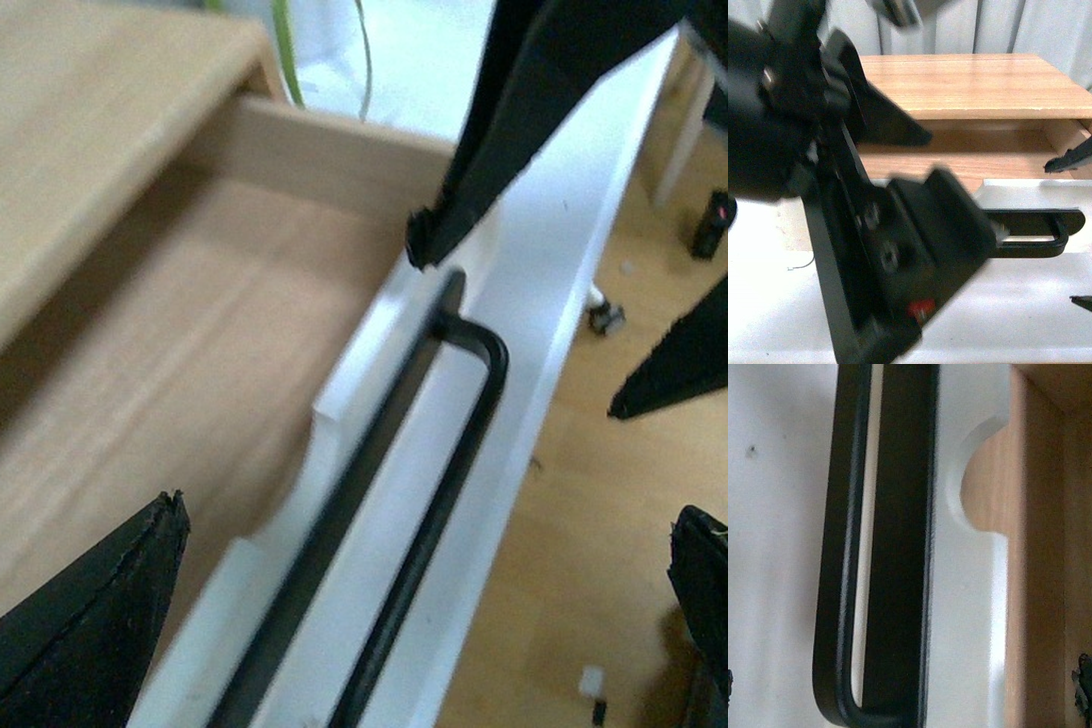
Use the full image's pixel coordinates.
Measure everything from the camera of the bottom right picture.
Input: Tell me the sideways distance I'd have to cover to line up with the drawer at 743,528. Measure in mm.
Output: 84 to the left
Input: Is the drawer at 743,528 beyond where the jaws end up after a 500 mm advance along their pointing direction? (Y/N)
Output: N
